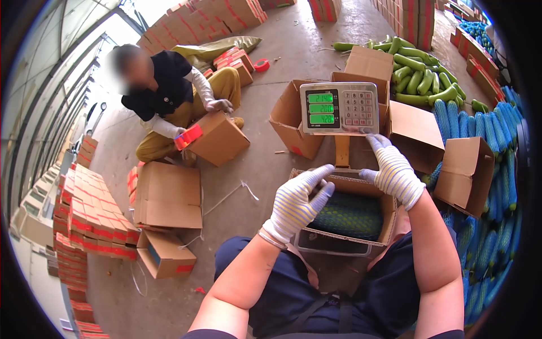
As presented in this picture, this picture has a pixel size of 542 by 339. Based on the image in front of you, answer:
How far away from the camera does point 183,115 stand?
906 millimetres

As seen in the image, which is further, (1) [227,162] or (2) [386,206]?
(1) [227,162]

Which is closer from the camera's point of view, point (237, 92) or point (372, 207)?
point (372, 207)

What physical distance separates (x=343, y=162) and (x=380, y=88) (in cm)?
36.3

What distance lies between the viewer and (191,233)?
86.5 cm

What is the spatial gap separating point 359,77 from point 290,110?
0.34 meters

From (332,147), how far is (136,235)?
1471 mm

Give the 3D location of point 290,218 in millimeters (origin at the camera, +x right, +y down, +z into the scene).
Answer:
(42, 86, 265)

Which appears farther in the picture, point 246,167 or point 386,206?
point 246,167

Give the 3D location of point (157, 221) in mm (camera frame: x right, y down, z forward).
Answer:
(-541, 290, 725)

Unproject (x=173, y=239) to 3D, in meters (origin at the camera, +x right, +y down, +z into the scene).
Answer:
(-0.518, 0.435, 0.829)

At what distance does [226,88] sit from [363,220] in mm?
831

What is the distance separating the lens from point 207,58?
1.20 metres

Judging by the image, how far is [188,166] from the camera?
3.461 ft

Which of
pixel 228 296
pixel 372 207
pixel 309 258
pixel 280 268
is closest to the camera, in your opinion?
pixel 228 296

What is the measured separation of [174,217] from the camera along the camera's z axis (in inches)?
31.30

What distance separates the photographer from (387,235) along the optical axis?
11.69 inches

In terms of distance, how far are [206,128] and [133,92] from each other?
0.46 metres

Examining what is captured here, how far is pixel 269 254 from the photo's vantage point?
0.26m

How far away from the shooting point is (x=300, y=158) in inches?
31.95

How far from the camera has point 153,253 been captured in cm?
73.2

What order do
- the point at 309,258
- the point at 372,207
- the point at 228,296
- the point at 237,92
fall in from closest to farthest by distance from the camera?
the point at 228,296 → the point at 372,207 → the point at 309,258 → the point at 237,92

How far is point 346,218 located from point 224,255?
0.32 m
